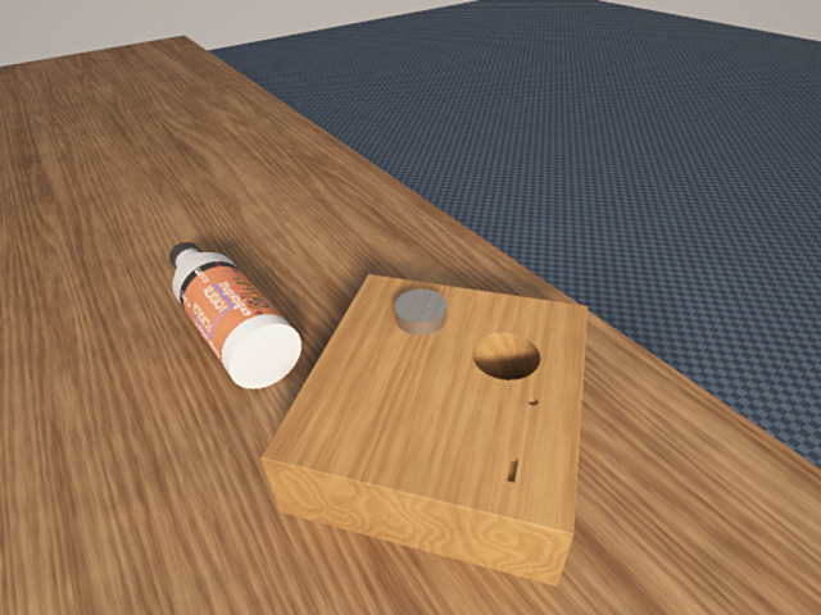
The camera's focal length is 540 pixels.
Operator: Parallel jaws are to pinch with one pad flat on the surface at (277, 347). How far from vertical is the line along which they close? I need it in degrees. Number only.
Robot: 90
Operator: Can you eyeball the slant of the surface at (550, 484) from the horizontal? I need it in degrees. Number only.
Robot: 0
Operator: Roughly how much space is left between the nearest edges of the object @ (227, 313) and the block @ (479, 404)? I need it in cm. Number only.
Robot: 3.9
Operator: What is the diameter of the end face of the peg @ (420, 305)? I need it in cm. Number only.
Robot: 3.8
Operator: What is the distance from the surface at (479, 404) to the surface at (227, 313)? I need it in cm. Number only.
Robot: 20.9
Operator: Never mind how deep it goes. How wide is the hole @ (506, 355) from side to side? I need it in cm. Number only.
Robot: 4.6
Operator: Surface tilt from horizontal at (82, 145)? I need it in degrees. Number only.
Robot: 0
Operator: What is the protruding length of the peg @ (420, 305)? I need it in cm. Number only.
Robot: 1.2
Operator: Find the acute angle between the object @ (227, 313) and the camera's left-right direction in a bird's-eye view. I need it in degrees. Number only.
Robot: 53
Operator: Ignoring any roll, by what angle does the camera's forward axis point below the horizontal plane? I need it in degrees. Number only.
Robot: 40
